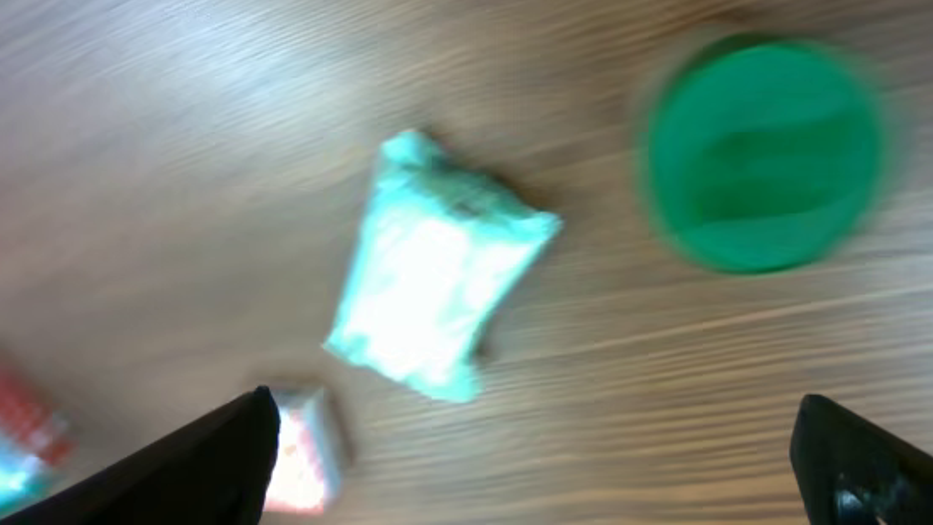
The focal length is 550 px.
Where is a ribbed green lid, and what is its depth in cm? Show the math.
Position in the image: (764, 134)
Opposite edges: (644, 153), (883, 153)
Apparent size = 883 − 644 = 239 px
True size ≈ 6.2 cm
Depth = focal length × true size / apparent size = 550 × 6.2 / 239 = 14.3 cm
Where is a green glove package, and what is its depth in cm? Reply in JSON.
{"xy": [456, 237], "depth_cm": 23.3}
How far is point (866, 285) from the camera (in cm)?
24.4
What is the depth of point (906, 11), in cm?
19.9
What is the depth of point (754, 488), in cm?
30.4
